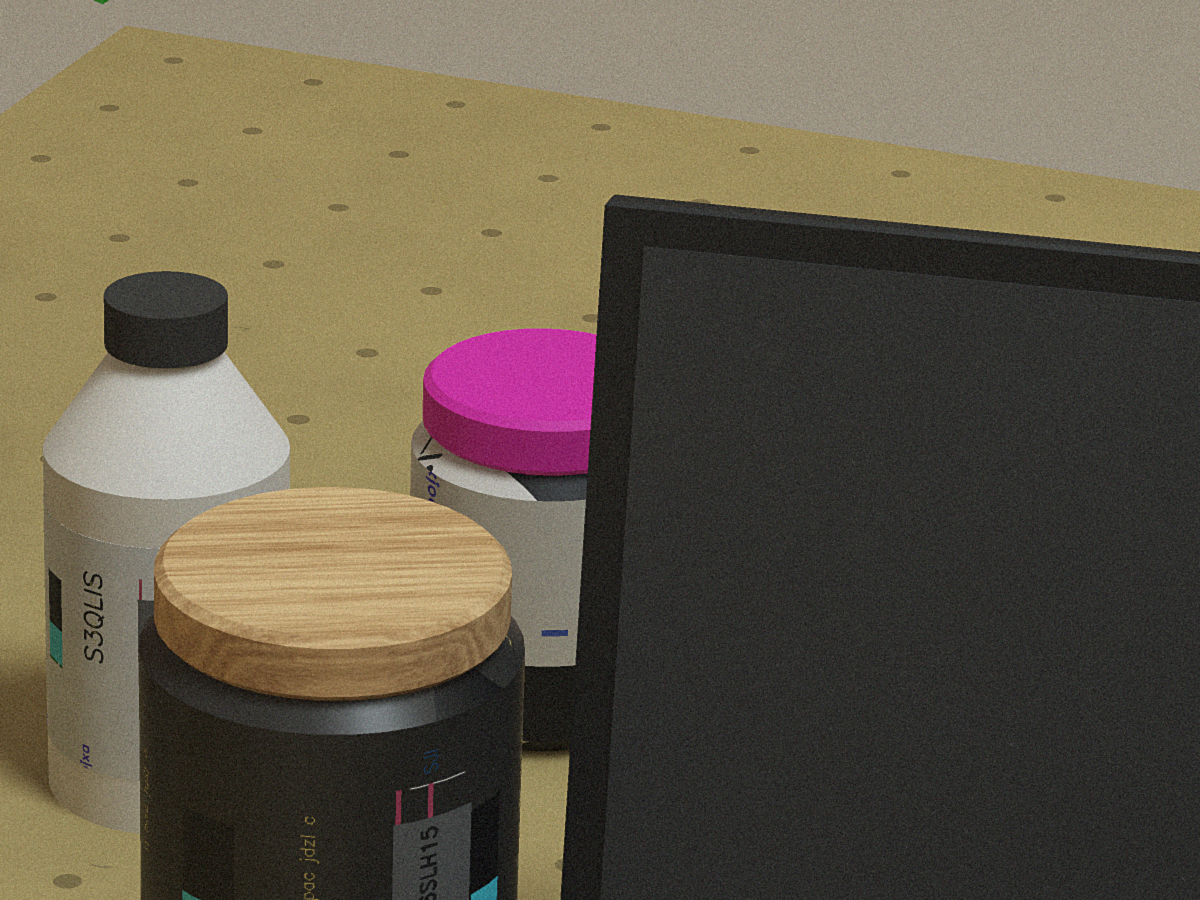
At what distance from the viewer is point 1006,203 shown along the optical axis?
1.526m

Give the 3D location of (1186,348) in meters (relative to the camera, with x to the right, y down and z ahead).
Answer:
(0.122, -0.021, 0.929)

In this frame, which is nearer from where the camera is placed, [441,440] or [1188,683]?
[1188,683]

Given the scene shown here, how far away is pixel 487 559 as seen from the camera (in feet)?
3.096

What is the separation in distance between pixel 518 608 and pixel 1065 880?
0.215 m

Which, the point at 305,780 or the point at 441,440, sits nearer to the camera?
the point at 305,780

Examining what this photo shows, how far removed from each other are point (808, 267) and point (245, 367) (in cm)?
46.4

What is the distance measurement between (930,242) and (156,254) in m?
0.566

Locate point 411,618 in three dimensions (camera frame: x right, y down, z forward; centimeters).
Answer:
(-3.9, 3.5, 91.7)

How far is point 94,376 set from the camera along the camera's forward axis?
1089 millimetres

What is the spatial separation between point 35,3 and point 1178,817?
2.816m

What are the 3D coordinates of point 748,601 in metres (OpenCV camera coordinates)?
(0.032, 0.033, 0.960)

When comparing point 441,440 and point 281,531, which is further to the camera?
point 441,440

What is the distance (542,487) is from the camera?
44.16 inches

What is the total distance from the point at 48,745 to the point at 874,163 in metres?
0.519

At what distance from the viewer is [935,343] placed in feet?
3.077

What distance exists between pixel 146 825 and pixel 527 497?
0.651 ft

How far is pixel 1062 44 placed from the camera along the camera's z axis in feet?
12.047

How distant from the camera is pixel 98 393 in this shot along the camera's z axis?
1.083 m

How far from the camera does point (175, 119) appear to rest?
157.1cm

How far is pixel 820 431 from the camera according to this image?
94.7 centimetres
